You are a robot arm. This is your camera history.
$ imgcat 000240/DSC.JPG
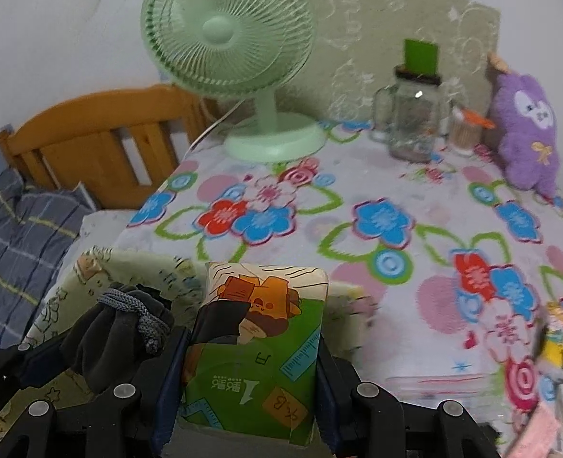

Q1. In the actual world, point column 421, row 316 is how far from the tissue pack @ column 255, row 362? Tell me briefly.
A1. Straight line: 0.201 metres.

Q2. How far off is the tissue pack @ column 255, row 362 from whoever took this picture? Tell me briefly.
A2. Maybe 0.090 metres.

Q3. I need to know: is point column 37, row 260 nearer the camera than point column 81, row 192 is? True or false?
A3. true

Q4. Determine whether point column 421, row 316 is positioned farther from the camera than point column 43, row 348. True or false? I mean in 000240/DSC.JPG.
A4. true

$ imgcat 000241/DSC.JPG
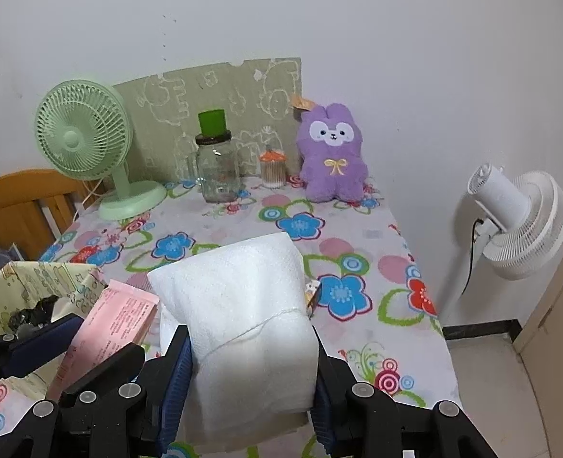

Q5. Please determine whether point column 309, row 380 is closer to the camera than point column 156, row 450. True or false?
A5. false

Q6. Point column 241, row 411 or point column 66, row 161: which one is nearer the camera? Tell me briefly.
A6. The nearer one is point column 241, row 411.

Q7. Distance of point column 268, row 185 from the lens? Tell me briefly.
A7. I'd say 0.659 metres.

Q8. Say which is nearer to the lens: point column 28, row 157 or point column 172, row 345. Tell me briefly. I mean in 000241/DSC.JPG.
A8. Should be point column 172, row 345.

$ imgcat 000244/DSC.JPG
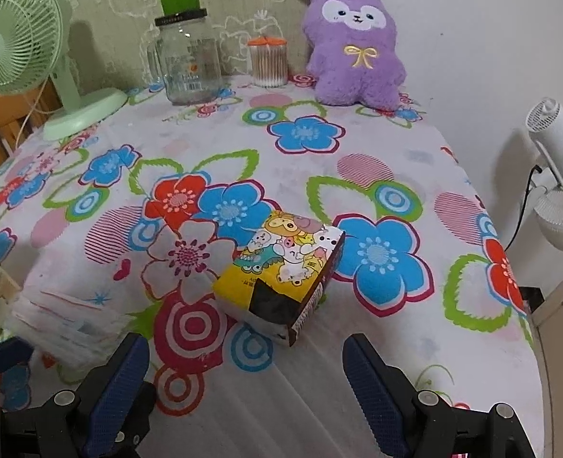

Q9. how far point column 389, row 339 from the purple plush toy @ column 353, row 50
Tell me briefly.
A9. Roughly 0.345 metres.

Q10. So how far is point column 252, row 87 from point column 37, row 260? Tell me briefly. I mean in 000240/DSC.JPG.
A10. I'd say 0.705 metres.

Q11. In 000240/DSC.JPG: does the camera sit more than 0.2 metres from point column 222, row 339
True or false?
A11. false

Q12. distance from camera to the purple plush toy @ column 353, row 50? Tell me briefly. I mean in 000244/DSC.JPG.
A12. Looks like 0.329 metres.

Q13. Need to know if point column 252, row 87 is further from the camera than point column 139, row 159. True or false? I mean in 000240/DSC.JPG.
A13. false

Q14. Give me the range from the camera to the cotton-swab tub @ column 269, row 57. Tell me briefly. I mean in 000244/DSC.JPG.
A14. 0.391 metres.

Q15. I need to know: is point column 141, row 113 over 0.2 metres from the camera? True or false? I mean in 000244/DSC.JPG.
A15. true

